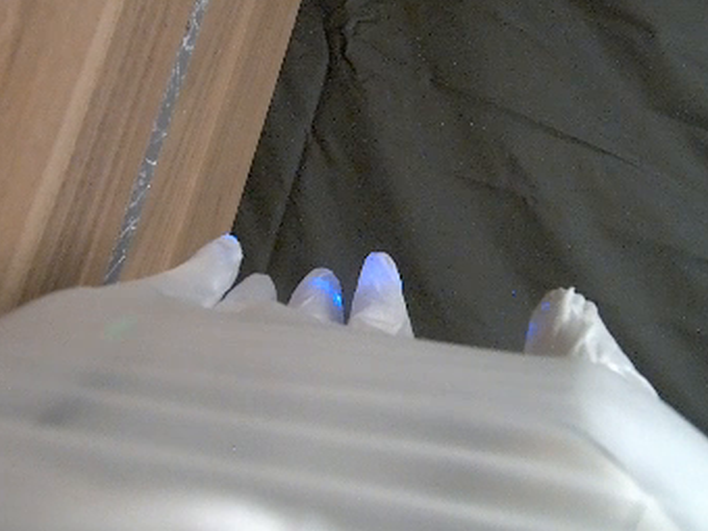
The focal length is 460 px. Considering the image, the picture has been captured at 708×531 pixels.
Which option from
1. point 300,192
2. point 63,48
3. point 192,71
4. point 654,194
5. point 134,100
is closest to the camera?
point 63,48

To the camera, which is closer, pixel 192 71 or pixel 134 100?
pixel 134 100

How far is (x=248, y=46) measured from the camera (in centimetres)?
38.0

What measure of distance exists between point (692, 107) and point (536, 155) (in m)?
0.228

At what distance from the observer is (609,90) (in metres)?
0.588

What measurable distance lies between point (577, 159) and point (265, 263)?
399mm

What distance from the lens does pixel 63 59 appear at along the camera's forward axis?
0.532 feet

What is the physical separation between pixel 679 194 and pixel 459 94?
304 mm

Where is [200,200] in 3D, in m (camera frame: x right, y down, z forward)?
(-0.125, -0.049, 0.373)

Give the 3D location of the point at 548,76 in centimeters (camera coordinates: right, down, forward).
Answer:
(24.5, -22.1, 57.8)

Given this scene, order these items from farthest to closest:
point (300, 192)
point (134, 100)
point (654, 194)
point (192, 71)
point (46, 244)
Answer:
point (654, 194), point (300, 192), point (192, 71), point (134, 100), point (46, 244)

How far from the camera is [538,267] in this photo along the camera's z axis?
21.86 inches

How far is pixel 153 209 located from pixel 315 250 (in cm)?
25.7

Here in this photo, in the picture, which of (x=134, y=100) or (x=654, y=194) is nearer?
(x=134, y=100)

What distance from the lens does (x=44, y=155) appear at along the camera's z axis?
167mm

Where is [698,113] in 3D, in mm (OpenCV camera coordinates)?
(447, -183, 602)

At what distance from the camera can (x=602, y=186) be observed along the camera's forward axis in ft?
1.887

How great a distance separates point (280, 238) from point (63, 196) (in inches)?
13.15

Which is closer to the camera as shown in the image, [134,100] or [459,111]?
[134,100]

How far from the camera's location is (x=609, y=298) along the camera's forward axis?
563mm

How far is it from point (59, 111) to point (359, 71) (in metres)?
0.427

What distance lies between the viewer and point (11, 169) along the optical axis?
0.504 ft

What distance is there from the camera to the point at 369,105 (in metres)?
0.544
